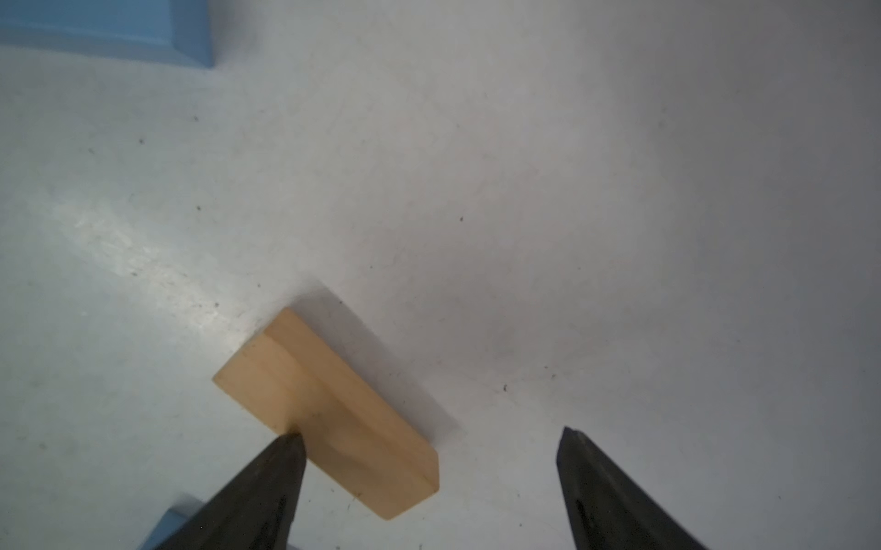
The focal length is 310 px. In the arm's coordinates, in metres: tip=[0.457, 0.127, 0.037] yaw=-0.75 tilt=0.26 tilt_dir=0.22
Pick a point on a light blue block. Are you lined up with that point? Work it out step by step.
Light blue block: at (160, 31)
Spot straight below the gripper: (426, 408)
Gap right in the image ≈ -0.057 m
Gap up in the image ≈ 0.102 m
Image right, in the arm's axes = (cos(yaw), sin(yaw)) = (cos(-0.75), sin(-0.75)) = (0.732, -0.682)
Image up, in the arm's axes = (-sin(yaw), cos(yaw)) = (0.682, 0.732)
Move = gap right × image right + gap up × image up = -0.057 × (0.732, -0.682) + 0.102 × (0.682, 0.732) = (0.028, 0.114) m
New position = tip + move = (0.457, 0.127) + (0.028, 0.114) = (0.485, 0.241) m
Distance to move = √(0.028² + 0.114²) = 0.117 m
Lined up (within 0.02 m)? 0.117 ≥ 0.02, so no
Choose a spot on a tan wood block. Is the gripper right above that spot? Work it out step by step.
Tan wood block: at (286, 376)
Spot straight below the gripper: (426, 408)
Gap right in the image ≈ -0.042 m
Gap up in the image ≈ 0.024 m
Image right, in the arm's axes = (cos(yaw), sin(yaw)) = (cos(-0.75), sin(-0.75)) = (0.732, -0.682)
Image up, in the arm's axes = (-sin(yaw), cos(yaw)) = (0.682, 0.732)
Move = gap right × image right + gap up × image up = -0.042 × (0.732, -0.682) + 0.024 × (0.682, 0.732) = (-0.014, 0.046) m
New position = tip + move = (0.457, 0.127) + (-0.014, 0.046) = (0.443, 0.173) m
Distance to move = √((-0.014)² + 0.046²) = 0.048 m
Lined up (within 0.02 m)? 0.048 ≥ 0.02, so no
